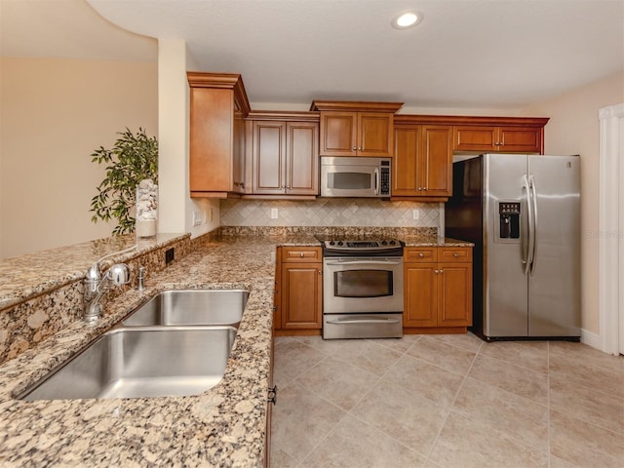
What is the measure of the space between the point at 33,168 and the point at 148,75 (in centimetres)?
132

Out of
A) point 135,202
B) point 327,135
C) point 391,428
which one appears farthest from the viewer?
point 327,135

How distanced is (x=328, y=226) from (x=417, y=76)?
170cm

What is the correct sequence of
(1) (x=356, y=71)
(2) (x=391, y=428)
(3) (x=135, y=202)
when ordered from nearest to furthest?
(2) (x=391, y=428) → (3) (x=135, y=202) → (1) (x=356, y=71)

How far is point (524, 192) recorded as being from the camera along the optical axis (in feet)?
9.09

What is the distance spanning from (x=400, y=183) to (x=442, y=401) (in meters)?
2.04

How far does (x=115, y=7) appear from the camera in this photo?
5.77 ft

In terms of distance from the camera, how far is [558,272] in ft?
9.17

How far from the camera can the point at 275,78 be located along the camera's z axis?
2.74 m

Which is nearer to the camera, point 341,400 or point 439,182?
point 341,400

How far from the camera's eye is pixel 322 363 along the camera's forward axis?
2.41 m

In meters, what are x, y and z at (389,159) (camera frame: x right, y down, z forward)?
(0.79, -0.76, 3.12)

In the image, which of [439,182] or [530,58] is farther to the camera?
[439,182]

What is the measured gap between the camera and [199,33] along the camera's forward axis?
205cm

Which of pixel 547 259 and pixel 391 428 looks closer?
pixel 391 428

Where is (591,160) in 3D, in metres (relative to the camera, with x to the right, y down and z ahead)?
(2.52, -0.66, 2.74)

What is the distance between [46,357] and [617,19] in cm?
320

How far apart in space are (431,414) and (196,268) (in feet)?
5.32

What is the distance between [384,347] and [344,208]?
1.56m

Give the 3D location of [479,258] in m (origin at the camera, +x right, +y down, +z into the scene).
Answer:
(1.60, 0.24, 2.90)

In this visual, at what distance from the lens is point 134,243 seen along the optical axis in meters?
1.65

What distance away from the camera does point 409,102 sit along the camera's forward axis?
3.35m

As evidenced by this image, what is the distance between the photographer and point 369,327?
2.86m
